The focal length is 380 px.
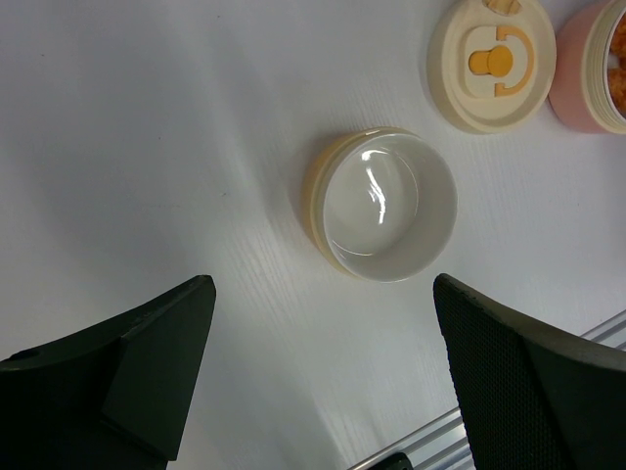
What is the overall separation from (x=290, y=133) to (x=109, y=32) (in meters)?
0.136

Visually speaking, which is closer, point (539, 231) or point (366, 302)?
point (366, 302)

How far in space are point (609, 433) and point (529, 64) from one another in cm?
34.6

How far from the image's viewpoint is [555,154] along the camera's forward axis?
0.371 meters

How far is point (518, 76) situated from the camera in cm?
32.3

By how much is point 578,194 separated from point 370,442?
0.331 m

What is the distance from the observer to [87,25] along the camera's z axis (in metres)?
0.243

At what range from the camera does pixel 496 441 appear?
0.313 ft

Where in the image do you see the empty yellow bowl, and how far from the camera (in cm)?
(390, 203), 31.9 cm

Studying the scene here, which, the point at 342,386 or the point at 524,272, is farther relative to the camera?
the point at 524,272

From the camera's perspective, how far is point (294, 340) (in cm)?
33.3

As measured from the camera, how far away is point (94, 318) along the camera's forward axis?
0.281m

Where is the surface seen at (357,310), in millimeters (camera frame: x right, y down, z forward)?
(36, 68, 345)

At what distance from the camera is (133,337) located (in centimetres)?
8.9

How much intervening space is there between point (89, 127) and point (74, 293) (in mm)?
118

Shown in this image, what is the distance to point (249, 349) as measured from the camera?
0.322 metres

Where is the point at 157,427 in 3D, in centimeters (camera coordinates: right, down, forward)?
(-4.3, 5.1, 10.2)

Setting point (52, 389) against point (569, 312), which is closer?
point (52, 389)
